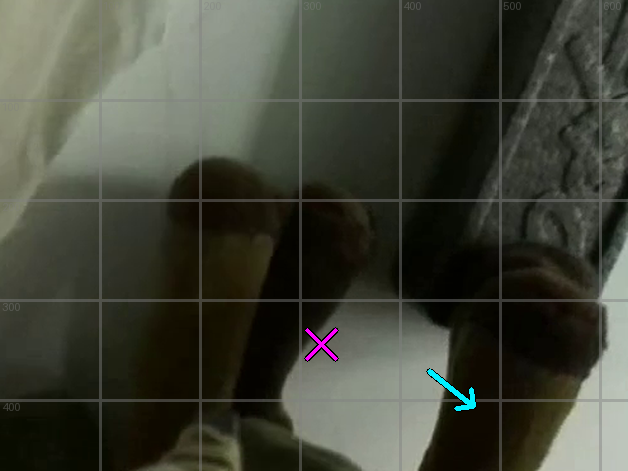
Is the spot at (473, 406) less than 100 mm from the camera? No.
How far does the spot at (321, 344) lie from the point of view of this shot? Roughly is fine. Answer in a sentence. It's 276 mm away.
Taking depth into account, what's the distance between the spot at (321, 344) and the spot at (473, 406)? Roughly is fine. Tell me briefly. Straight line: 75 mm.
